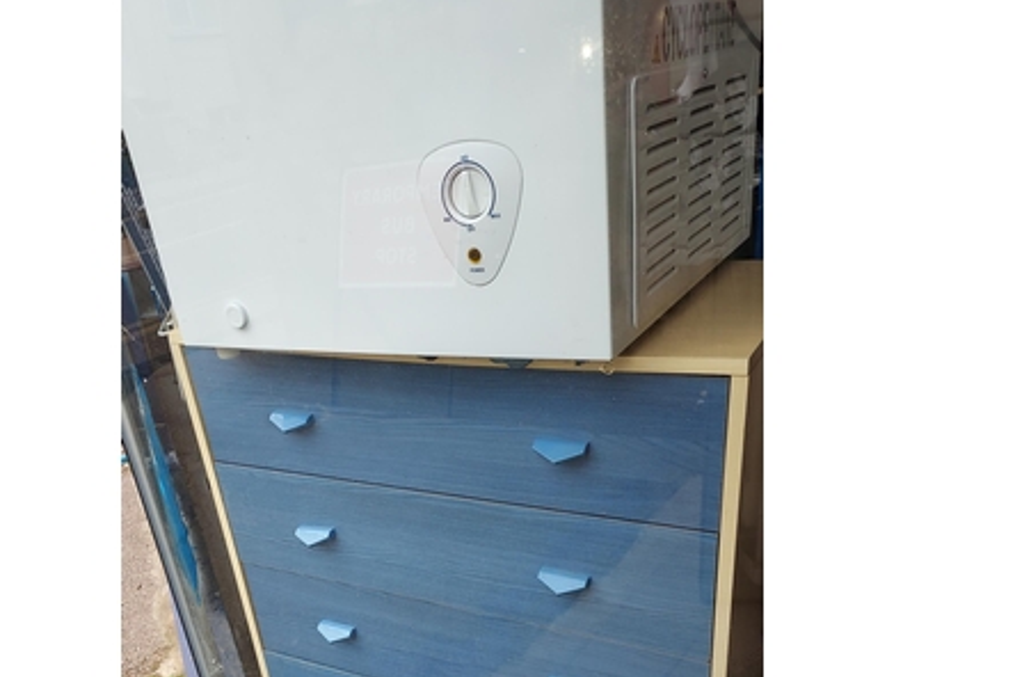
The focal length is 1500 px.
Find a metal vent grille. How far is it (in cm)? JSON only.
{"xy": [689, 184], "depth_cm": 171.9}
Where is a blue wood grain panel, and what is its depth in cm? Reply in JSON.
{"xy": [476, 433], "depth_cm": 187.7}
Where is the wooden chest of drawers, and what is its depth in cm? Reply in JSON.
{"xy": [488, 588], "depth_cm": 201.3}
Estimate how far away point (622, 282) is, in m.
1.640
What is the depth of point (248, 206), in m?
1.734
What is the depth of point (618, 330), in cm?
165.6
